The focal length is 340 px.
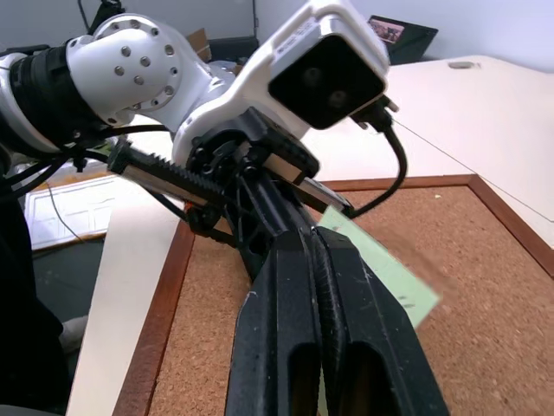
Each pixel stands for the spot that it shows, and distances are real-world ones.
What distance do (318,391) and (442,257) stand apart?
22.6cm

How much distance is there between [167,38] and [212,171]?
0.107 metres

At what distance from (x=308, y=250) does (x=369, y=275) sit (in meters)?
0.015

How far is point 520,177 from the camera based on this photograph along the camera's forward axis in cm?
35.3

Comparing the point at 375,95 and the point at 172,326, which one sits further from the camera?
the point at 172,326

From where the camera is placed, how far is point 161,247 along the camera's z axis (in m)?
0.293

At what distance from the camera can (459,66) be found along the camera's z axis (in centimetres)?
70.5

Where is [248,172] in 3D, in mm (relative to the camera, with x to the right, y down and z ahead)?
(-10, -14, 140)

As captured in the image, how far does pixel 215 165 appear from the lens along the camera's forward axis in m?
0.153

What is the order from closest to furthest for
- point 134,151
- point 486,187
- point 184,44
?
point 134,151 → point 184,44 → point 486,187

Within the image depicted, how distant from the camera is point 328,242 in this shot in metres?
0.080

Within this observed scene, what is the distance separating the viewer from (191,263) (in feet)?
0.857

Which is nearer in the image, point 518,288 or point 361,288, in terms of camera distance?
point 361,288

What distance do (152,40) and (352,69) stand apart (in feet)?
0.417

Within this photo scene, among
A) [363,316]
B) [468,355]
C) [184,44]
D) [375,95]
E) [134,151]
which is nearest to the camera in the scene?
[363,316]

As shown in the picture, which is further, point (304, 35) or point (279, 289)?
point (304, 35)

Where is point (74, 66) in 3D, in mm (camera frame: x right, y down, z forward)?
(-119, -84, 200)

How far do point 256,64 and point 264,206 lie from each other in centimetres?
6.9

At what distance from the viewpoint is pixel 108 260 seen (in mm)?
284

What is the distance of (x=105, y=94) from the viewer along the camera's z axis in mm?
208

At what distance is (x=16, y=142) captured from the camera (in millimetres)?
222

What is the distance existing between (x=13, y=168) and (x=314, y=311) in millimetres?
272

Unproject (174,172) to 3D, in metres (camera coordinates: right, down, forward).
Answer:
(-0.039, -0.014, 0.136)
